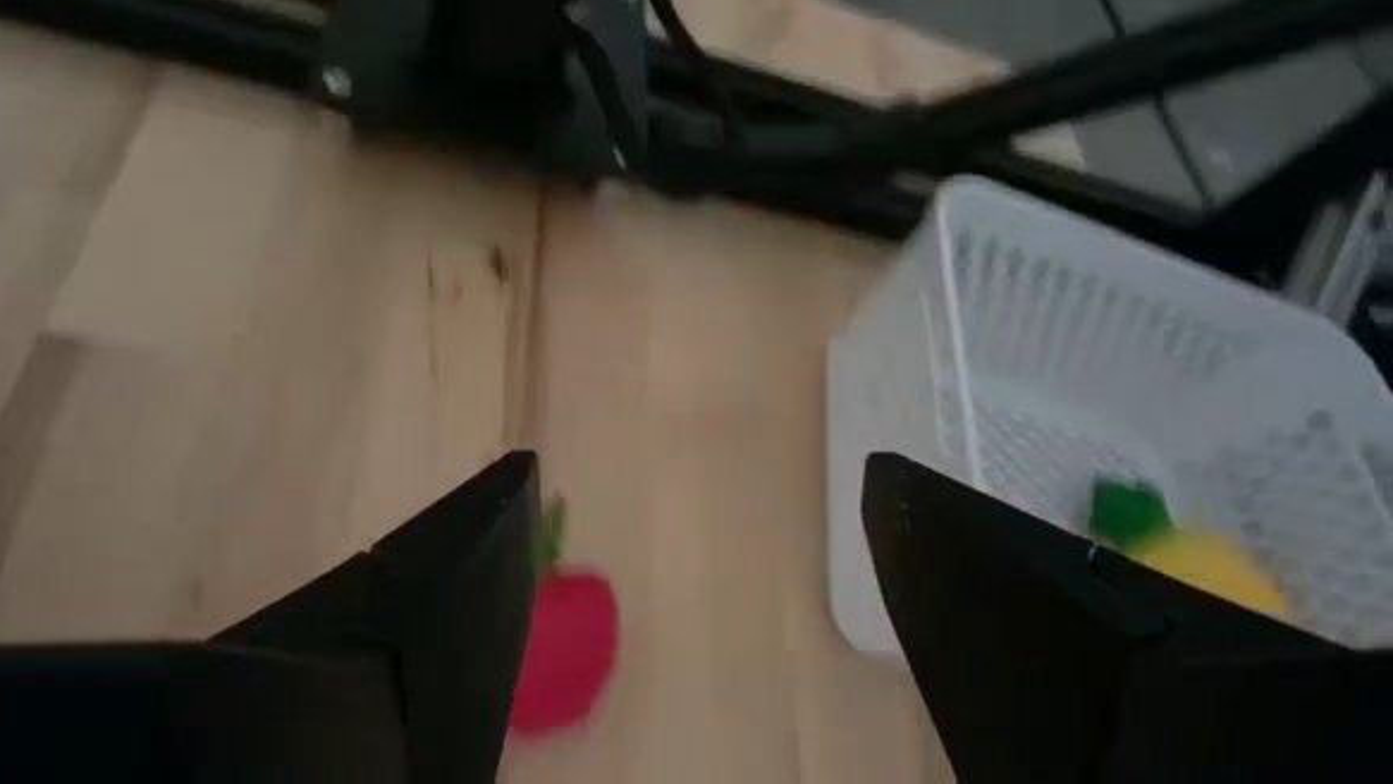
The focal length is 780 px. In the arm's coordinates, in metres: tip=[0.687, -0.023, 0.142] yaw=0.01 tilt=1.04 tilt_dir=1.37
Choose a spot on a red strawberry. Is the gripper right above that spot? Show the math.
Red strawberry: pixel (572, 639)
Going straight down, the gripper lands at: (513, 710)
Error right in the image ≈ 0.009 m
Error up in the image ≈ 0.013 m
Image right, in the arm's axes = (cos(yaw), sin(yaw)) = (cos(0.01), sin(0.01)) = (1.000, 0.010)
Image up, in the arm's axes = (-sin(yaw), cos(yaw)) = (-0.010, 1.000)
Move = error right × image right + error up × image up = 0.009 × (1.000, 0.010) + 0.013 × (-0.010, 1.000) = (0.009, 0.013) m
New position = tip + move = (0.687, -0.023) + (0.009, 0.013) = (0.696, -0.010) m
Distance to move = √(0.009² + 0.013²) = 0.016 m
Lined up (within 0.02 m)? 0.016 < 0.02, so yes
